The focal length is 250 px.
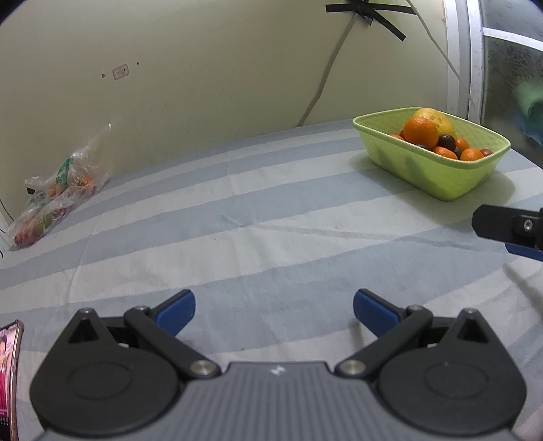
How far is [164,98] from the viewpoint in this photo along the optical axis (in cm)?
40.2

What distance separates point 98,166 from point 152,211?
0.289 m

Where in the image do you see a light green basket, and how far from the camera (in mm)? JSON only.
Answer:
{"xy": [437, 176], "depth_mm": 201}

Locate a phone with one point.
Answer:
(10, 373)

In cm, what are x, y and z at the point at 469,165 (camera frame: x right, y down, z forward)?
(16.6, -5.9, 16.7)

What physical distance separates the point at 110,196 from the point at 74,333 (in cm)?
40.9

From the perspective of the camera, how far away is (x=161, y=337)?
7.0 centimetres

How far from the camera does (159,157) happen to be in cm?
47.1

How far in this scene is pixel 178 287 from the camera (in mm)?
195

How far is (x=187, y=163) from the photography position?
0.424 metres

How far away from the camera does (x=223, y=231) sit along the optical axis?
9.47 inches

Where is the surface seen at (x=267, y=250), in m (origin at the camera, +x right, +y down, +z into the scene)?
(-0.009, 0.014, 0.212)

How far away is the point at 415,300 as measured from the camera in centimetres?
15.2

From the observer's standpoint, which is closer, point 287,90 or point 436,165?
point 436,165

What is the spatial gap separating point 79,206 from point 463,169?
604 mm

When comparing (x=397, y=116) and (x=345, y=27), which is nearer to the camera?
(x=397, y=116)

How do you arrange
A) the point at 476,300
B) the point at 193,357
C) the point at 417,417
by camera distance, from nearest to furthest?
the point at 417,417
the point at 193,357
the point at 476,300

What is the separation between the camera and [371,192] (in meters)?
0.248

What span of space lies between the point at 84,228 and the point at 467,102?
0.887 meters
